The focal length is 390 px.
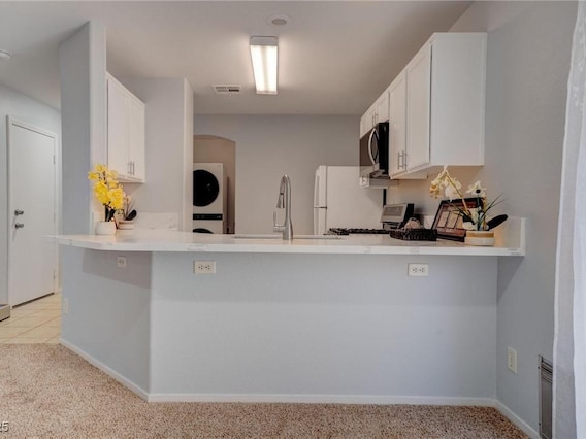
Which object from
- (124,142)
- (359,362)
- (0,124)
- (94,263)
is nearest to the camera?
(359,362)

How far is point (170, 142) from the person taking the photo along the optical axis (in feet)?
13.1

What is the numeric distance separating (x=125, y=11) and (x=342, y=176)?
2.72 meters

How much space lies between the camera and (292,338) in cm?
224

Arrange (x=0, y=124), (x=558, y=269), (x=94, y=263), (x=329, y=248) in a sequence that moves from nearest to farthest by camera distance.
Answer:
(x=558, y=269), (x=329, y=248), (x=94, y=263), (x=0, y=124)

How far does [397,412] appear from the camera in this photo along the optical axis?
2148mm

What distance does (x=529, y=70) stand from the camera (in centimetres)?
193

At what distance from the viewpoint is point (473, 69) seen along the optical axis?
91.7 inches

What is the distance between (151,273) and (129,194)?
81.4 inches

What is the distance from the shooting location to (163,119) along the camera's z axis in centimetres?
398

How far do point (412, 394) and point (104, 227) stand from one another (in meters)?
2.28

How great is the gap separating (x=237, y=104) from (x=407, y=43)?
2.48 m

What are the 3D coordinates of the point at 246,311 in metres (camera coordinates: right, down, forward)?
(-0.27, 0.52, 2.22)

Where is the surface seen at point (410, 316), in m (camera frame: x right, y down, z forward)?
(0.66, 0.55, 2.23)

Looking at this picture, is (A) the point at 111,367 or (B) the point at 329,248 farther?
(A) the point at 111,367

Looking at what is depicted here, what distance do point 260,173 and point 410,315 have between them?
376cm

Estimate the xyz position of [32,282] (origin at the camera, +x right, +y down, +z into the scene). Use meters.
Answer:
(-3.09, 0.75, 4.55)

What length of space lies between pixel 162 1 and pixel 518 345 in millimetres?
2902

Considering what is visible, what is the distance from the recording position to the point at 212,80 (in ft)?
13.3

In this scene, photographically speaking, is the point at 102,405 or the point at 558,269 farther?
the point at 102,405

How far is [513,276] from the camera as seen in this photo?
207 cm

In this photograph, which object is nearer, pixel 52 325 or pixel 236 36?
pixel 236 36

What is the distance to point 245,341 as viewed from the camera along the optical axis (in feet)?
7.31
